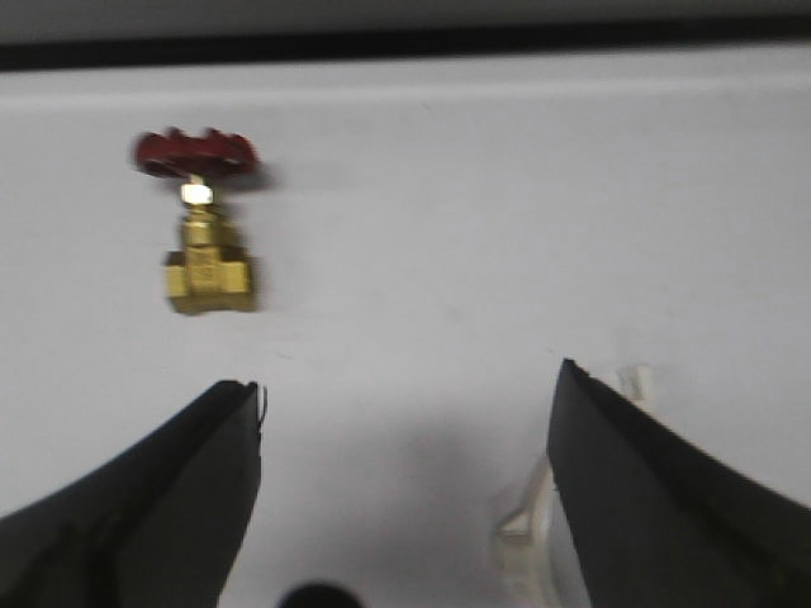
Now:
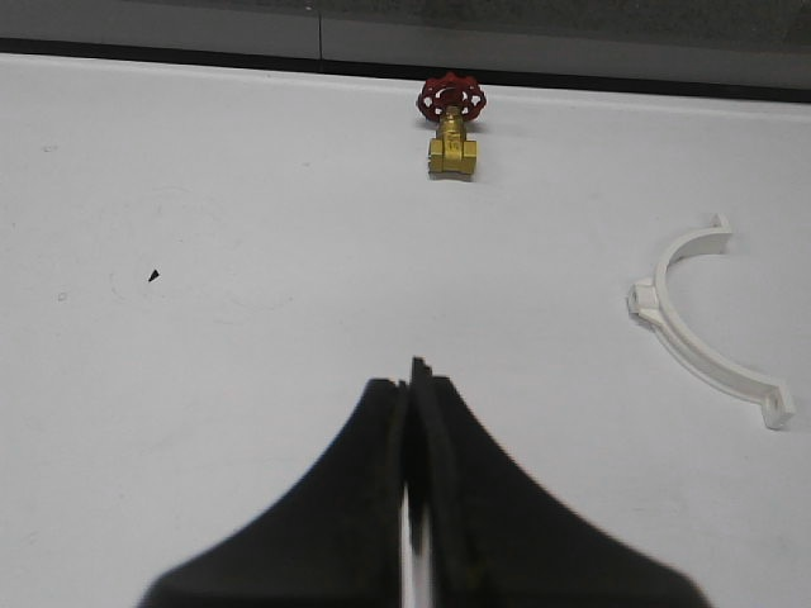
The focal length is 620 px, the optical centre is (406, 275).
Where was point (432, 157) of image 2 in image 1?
[173, 298]
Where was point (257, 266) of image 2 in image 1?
out of view
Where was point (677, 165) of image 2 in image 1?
[588, 218]
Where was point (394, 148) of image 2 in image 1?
[119, 252]
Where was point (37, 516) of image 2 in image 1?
out of view
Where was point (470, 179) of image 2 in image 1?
[253, 305]
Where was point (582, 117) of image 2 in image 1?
[442, 127]
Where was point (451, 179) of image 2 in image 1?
[220, 310]
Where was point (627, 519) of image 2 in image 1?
out of view
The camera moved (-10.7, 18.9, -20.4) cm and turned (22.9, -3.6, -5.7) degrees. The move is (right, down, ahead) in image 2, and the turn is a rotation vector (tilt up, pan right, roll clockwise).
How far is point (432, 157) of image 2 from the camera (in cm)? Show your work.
In image 1: (173, 298)
Lens distortion: small
With the camera's turn undone = (173, 298) rotated by (-22.9, 3.6, 5.7) degrees = (183, 536)
Parallax in y = 536 - 157 = 379 px
Pixels from centre = 536 - 275 = 261 px
Depth = (focal length * move down - pixels from centre * move ahead) / parallax = (620 * 18.9 - 261 * (-20.4)) / 379 = (11718 - (-5324.4)) / 379 = 17042.4 / 379 = 45.0 cm
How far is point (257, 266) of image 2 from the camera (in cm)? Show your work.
In image 1: out of view, so can't triangulate
Depth by eye ~ 39.7 cm
